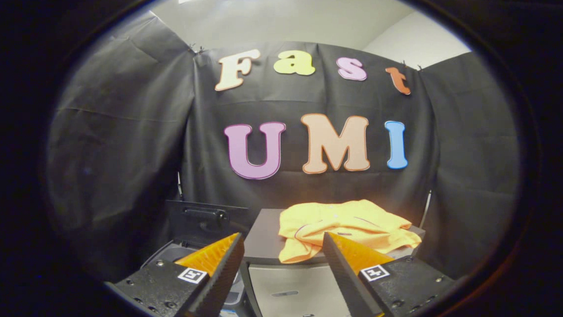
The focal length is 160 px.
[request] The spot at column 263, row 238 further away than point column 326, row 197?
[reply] no
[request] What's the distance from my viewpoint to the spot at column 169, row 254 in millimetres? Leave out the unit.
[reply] 423
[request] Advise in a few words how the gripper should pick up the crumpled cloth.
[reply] Pinch a raised fold and lift gently.
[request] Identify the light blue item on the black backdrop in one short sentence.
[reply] It is a decorative capital letter I.
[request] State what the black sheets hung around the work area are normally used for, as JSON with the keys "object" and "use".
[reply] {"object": "black sheets", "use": "covering or screening off the background"}
